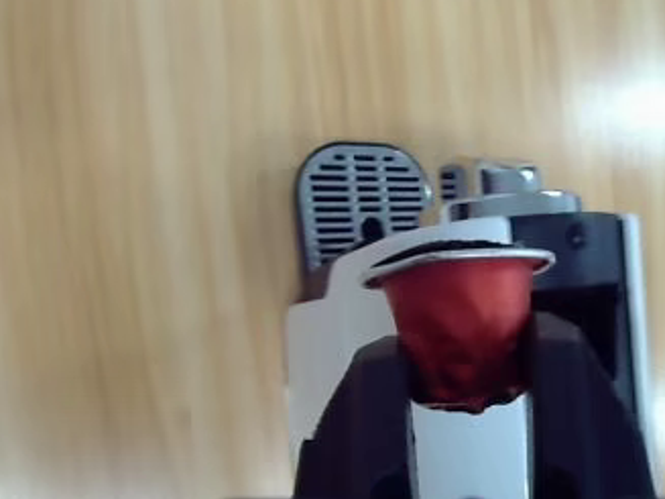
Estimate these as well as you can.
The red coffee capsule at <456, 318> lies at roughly 10.5 centimeters from the camera.
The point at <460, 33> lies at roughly 43.2 centimeters from the camera.
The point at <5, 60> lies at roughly 35.7 centimeters from the camera.
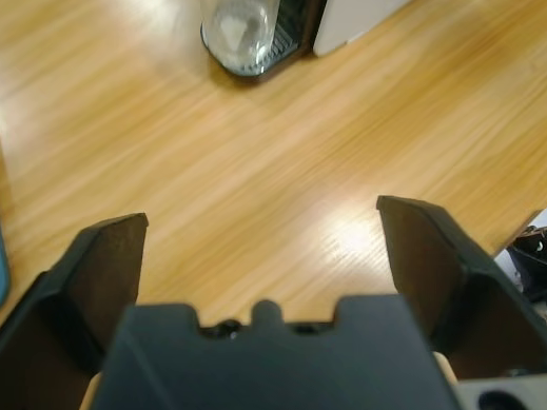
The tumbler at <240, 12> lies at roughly 26.0 centimeters from the camera.
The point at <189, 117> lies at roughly 32.4 centimeters from the camera.
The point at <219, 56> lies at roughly 31.4 centimeters from the camera.
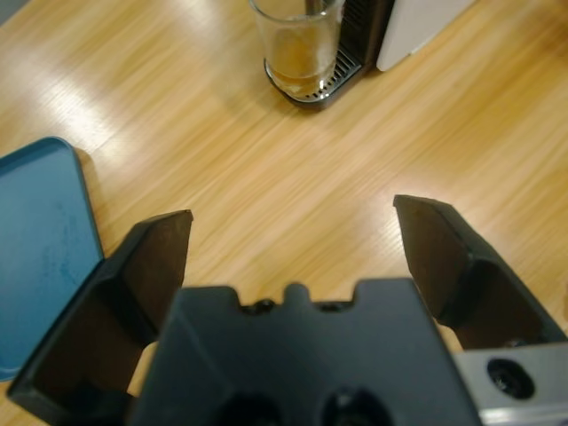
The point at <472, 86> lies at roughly 27.4 centimeters from the camera.
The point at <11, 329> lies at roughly 27.4 centimeters from the camera.
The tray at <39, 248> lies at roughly 28.4 centimeters from the camera.
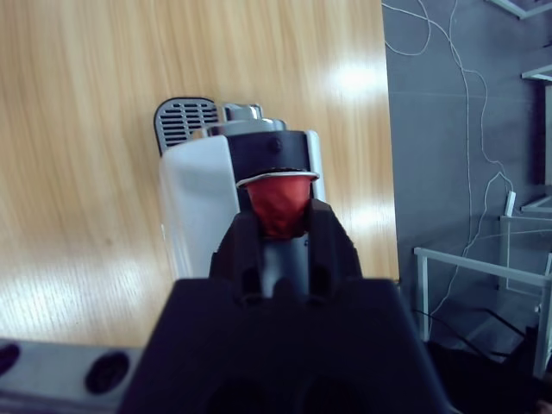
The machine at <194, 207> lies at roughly 14.3 centimeters from the camera.
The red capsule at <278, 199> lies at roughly 10.7 centimeters from the camera.
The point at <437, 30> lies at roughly 169.5 centimeters from the camera.
